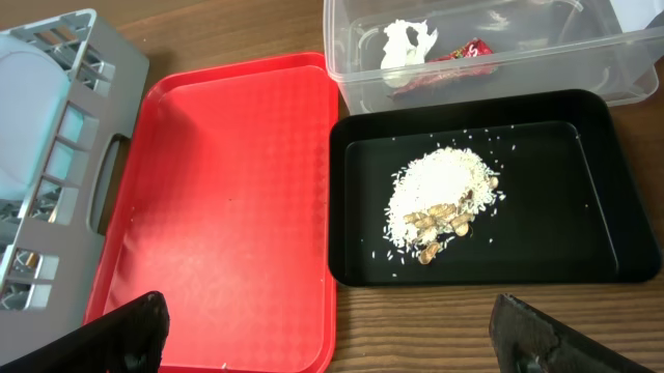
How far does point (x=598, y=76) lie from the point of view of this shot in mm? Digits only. 314
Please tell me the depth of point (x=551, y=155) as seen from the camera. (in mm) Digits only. 344
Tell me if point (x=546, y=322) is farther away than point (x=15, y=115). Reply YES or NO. NO
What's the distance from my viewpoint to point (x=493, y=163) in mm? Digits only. 355
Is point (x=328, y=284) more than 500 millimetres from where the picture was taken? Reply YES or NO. NO
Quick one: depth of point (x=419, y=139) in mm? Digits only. 386
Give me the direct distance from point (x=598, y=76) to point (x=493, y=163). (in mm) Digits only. 120
